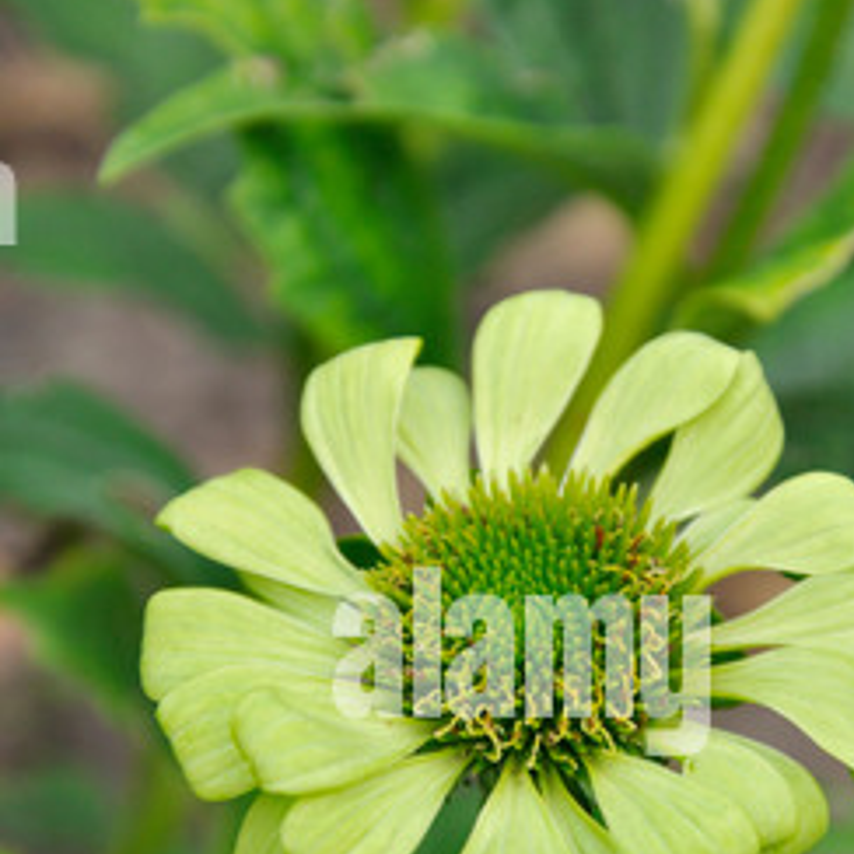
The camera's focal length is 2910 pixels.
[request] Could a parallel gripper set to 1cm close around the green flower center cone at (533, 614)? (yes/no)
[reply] No
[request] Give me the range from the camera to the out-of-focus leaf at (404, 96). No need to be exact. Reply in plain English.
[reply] The range from the camera to the out-of-focus leaf at (404, 96) is 38cm.
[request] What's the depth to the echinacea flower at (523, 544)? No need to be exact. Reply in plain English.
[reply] The camera is separated from the echinacea flower at (523, 544) by 30cm.
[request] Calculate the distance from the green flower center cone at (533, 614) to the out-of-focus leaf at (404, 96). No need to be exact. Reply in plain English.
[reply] The actual distance between the green flower center cone at (533, 614) and the out-of-focus leaf at (404, 96) is close to 11cm.
